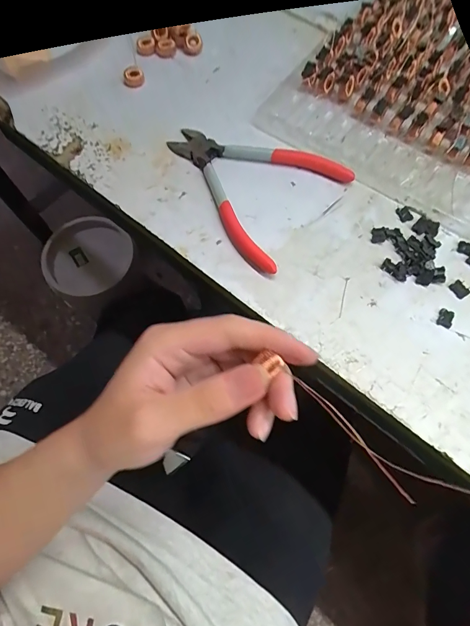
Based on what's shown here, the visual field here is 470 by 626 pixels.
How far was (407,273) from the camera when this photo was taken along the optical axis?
0.905 feet

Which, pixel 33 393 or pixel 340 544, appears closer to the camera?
pixel 33 393

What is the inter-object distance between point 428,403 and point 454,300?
8.1 centimetres

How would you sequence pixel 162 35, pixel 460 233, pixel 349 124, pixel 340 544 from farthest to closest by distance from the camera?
pixel 340 544 → pixel 162 35 → pixel 349 124 → pixel 460 233

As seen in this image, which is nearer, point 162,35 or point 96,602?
point 96,602

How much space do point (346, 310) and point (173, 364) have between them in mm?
137

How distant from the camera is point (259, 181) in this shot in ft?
1.01

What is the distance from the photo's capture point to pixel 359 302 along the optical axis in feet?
0.88

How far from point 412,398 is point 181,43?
0.41 meters

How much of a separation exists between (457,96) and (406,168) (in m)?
0.09

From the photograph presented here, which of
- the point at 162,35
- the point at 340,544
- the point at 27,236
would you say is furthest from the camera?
the point at 27,236

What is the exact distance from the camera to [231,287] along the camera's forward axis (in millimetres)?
272

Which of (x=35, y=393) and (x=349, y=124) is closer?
(x=349, y=124)

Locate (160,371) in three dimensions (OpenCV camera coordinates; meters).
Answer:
(-0.039, 0.031, 0.192)

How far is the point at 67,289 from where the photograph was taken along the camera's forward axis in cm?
86.0

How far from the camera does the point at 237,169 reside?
0.31 m

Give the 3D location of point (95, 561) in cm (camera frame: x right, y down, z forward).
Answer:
(-12.7, 22.6, 33.5)

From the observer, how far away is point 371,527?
84.0 centimetres

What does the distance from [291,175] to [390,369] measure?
0.582 ft

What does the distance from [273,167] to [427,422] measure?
0.23 meters

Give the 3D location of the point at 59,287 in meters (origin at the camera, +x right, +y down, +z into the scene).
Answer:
(-0.397, -0.057, 0.832)

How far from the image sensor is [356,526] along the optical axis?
849mm

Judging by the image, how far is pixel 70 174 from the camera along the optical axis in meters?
0.29
